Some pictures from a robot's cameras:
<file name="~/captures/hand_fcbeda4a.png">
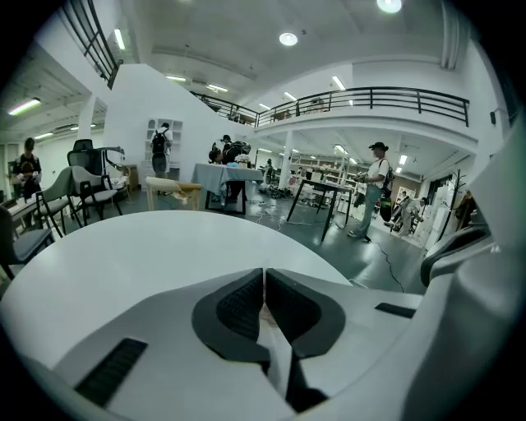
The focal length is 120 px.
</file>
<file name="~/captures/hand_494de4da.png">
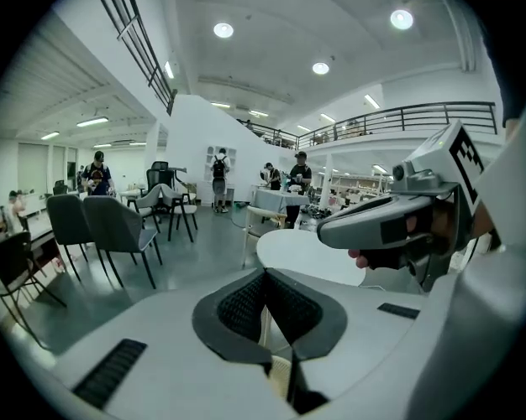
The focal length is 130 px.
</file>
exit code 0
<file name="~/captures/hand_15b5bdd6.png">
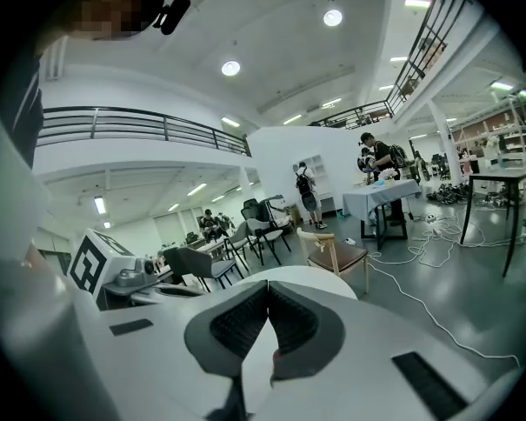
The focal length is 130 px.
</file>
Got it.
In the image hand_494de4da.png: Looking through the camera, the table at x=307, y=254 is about 0.57 metres away.
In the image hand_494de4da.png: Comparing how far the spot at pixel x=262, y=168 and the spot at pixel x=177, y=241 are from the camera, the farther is the spot at pixel x=262, y=168.
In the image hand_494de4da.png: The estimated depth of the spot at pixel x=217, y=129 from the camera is 3.85 metres.
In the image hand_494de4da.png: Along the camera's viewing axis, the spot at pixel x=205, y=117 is 3.60 metres out.
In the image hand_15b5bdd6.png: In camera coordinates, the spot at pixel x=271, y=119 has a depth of 7.86 metres.
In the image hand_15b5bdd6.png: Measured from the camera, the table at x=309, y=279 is 0.43 metres away.
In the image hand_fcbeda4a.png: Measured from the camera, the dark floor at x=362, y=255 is 1.45 metres away.
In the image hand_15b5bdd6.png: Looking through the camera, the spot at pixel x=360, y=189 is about 1.60 metres away.
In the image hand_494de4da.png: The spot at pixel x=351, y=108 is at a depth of 5.00 metres.
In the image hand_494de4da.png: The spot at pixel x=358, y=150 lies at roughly 3.63 metres from the camera.
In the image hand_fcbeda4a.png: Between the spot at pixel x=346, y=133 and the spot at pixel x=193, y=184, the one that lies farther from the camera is the spot at pixel x=346, y=133.
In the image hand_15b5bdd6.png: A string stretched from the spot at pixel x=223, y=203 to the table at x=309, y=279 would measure 7.66 metres.
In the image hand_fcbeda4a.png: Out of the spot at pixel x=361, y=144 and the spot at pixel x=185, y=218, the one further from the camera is the spot at pixel x=361, y=144.
